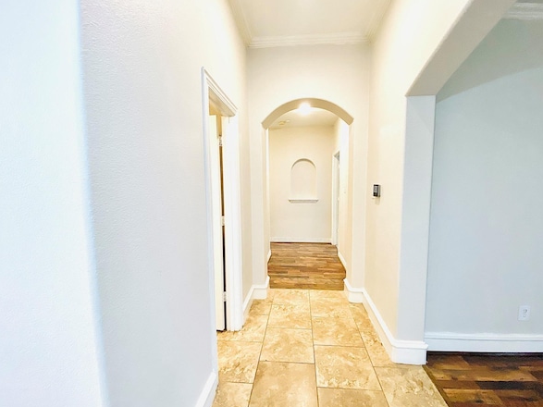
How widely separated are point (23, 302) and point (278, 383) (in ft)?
4.96

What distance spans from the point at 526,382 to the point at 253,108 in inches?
125

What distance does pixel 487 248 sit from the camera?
5.88ft

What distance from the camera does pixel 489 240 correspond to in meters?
1.78

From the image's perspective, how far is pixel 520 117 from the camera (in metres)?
1.70

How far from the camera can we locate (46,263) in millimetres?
685

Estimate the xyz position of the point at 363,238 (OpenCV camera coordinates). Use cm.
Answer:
(104, 39, 266)

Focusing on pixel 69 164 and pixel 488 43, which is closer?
pixel 69 164

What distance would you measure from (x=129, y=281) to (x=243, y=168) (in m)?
1.75

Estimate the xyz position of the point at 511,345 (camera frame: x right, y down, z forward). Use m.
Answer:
(1.93, 1.14, 1.84)

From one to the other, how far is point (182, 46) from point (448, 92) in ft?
6.00

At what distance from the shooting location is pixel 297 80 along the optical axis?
2.54m

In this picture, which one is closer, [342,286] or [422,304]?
[422,304]

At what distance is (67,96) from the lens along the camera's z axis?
2.06 feet

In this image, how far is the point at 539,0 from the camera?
5.18 ft

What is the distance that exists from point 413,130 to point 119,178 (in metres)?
1.75

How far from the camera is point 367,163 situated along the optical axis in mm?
2533

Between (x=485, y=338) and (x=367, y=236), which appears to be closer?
(x=485, y=338)

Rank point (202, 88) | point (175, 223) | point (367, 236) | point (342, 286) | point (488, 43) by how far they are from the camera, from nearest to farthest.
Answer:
1. point (175, 223)
2. point (202, 88)
3. point (488, 43)
4. point (367, 236)
5. point (342, 286)

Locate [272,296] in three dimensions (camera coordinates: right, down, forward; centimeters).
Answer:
(2, 112, 290)

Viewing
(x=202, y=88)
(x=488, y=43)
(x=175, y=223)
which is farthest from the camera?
(x=488, y=43)

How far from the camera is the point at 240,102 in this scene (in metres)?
2.29

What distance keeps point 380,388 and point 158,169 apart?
74.2 inches
